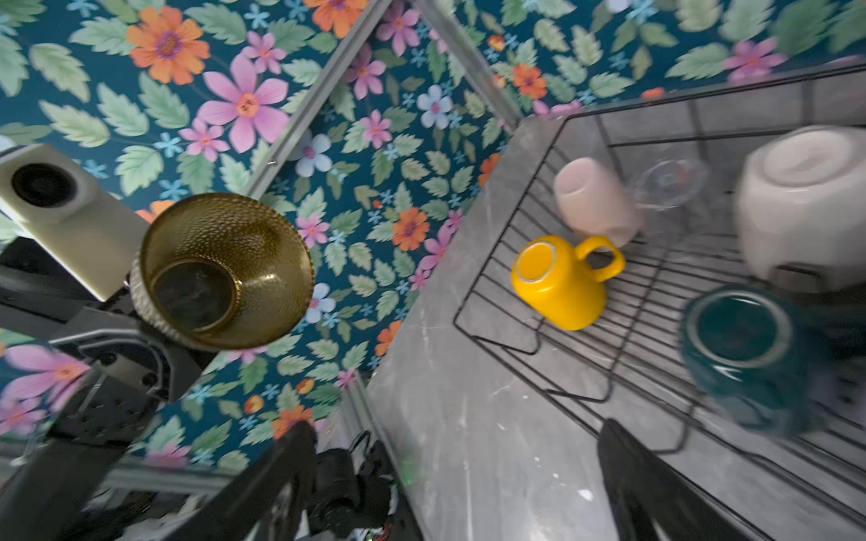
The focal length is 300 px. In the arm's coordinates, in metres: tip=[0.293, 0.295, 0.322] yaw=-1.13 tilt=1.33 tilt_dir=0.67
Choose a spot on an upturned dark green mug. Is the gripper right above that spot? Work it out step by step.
Upturned dark green mug: at (746, 355)
Where the gripper would land: (695, 529)
Error right in the picture ≈ 0.089 m
Error up in the picture ≈ 0.062 m
Picture right, in the arm's axes = (cos(yaw), sin(yaw)) = (cos(-1.13), sin(-1.13)) = (0.427, -0.904)
Picture up, in the arm's axes = (-sin(yaw), cos(yaw)) = (0.904, 0.427)
Move = error right · picture right + error up · picture up = 0.089 · (0.427, -0.904) + 0.062 · (0.904, 0.427) = (0.094, -0.054) m
Target = tip + move = (0.293, 0.295) + (0.094, -0.054) = (0.387, 0.241) m
Length of the move = √(0.094² + (-0.054)²) = 0.108 m
Lined up (within 0.02 m)? 0.108 ≥ 0.02, so no
